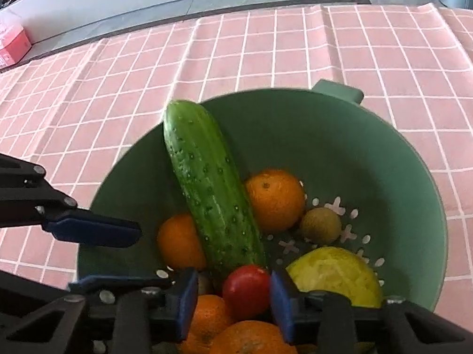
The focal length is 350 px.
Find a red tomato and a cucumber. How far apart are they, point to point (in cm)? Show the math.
Red tomato: pixel (246, 288), depth ≈ 17.4 cm
Cucumber: pixel (205, 169), depth ≈ 20.1 cm
Offset across the image ≈ 6.5 cm
Depth offset = 20.1 − 17.4 = 2.7 cm
Distance = √(offset across the image² + depth offset²) = √(6.5² + 2.7²) = 7.0 cm
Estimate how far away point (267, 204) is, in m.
0.230
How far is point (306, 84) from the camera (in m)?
0.344
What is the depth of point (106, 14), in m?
1.608
